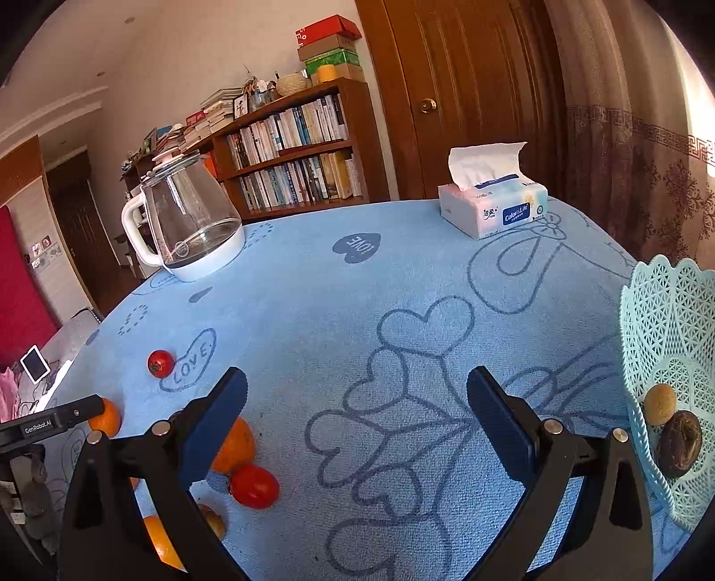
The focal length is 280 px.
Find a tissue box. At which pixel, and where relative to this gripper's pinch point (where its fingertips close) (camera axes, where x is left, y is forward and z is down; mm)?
[491,209], offset (-156, 148, -132)

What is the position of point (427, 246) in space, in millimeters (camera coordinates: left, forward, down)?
(-84, 305, -54)

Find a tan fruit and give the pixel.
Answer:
[659, 404]

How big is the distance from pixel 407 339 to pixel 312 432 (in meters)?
0.095

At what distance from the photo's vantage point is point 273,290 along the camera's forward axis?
0.981 feet

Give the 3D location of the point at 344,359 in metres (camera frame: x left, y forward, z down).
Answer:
(0.007, 0.198, 0.049)

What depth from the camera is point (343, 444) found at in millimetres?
144

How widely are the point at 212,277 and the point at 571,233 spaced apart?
0.495 meters

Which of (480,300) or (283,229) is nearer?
(480,300)

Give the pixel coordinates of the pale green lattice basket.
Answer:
(661, 313)

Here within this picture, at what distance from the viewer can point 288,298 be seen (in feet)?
0.918

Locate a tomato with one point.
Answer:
[254,486]

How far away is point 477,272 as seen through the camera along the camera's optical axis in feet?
0.797

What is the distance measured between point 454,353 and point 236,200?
1.594 metres

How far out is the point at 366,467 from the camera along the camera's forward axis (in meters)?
0.130

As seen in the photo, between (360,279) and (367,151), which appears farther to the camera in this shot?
(367,151)

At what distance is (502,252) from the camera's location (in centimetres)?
26.1

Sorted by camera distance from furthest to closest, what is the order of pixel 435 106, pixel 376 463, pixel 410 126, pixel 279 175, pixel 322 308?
pixel 279 175 → pixel 410 126 → pixel 435 106 → pixel 322 308 → pixel 376 463

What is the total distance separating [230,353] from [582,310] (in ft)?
1.023

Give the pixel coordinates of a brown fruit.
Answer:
(679, 442)

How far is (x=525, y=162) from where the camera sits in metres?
0.903

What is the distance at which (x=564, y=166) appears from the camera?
2.639 feet
